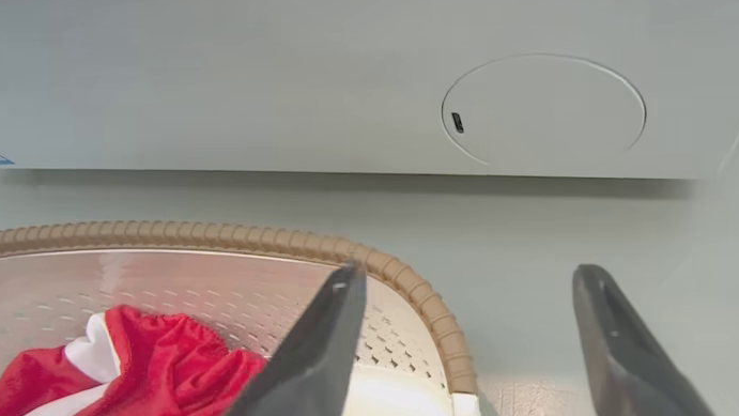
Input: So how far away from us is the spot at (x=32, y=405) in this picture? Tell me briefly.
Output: Roughly 290 mm from the viewpoint.
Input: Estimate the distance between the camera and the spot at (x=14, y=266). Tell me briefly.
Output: 299 mm from the camera.
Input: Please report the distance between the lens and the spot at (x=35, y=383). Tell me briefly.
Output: The spot at (x=35, y=383) sits about 293 mm away.
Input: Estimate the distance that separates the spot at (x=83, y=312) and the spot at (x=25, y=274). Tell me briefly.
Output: It's about 33 mm.
